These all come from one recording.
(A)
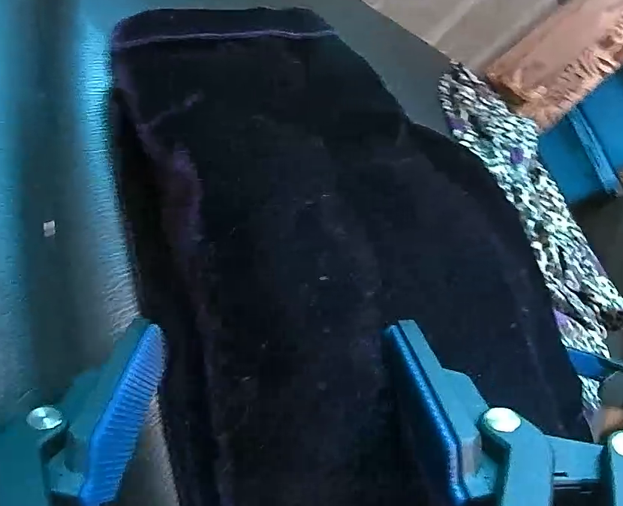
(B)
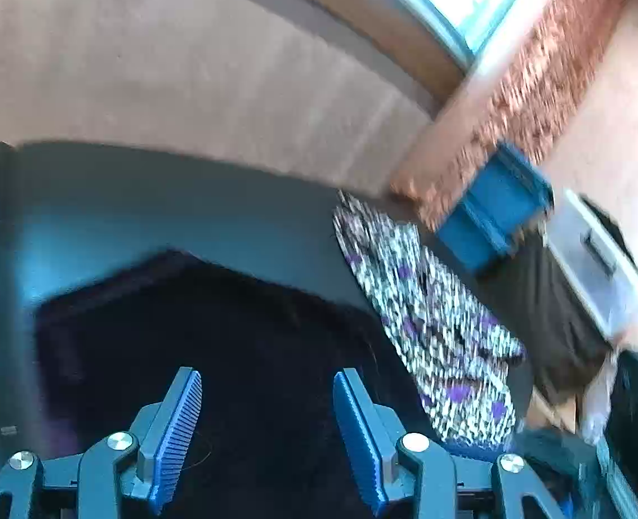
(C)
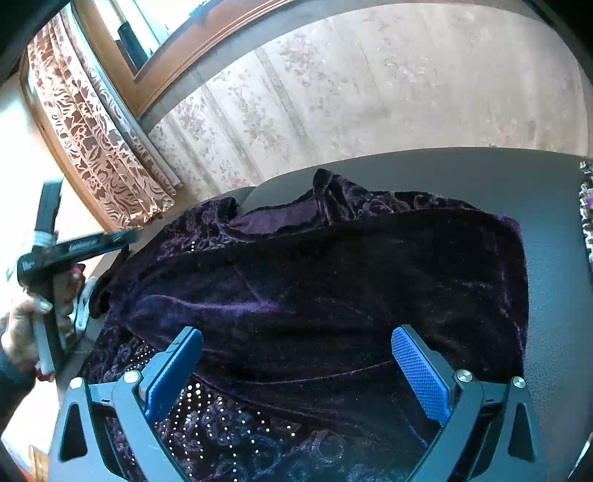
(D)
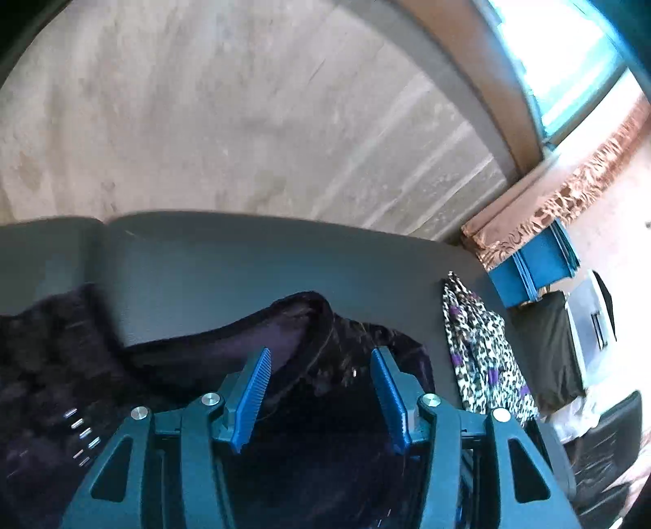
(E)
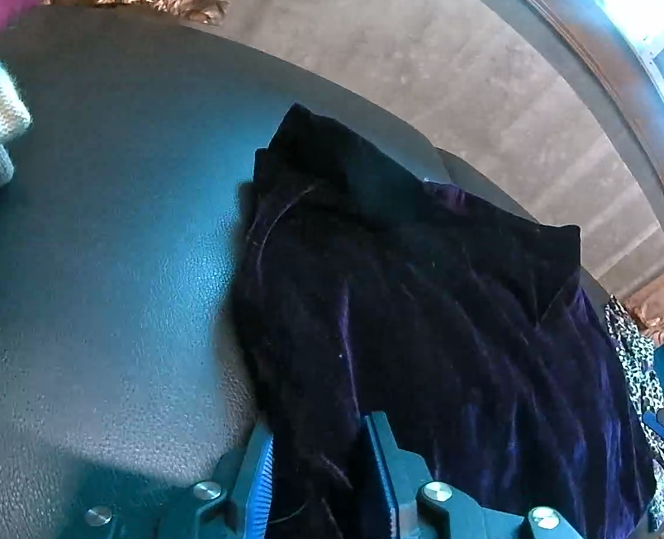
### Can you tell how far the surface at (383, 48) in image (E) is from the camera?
roughly 558 mm

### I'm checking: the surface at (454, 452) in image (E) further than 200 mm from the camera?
no

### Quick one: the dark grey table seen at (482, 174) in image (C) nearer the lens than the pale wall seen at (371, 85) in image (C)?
yes

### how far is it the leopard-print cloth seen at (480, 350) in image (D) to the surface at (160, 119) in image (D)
roughly 577 mm

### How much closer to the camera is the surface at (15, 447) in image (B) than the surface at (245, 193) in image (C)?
226 mm

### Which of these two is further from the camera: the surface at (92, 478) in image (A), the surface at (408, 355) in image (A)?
the surface at (408, 355) in image (A)

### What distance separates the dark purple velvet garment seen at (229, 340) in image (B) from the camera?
roughly 274 mm

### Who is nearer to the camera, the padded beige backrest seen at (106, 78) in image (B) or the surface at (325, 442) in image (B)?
the surface at (325, 442) in image (B)

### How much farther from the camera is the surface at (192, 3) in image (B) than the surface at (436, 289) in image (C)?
357 mm

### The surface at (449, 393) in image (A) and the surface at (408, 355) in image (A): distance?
roughly 19 mm

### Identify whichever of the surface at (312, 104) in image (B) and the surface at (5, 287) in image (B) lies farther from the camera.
the surface at (312, 104) in image (B)

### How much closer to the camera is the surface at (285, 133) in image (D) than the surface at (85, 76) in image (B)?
89 mm

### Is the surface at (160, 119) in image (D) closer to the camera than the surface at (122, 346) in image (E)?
no

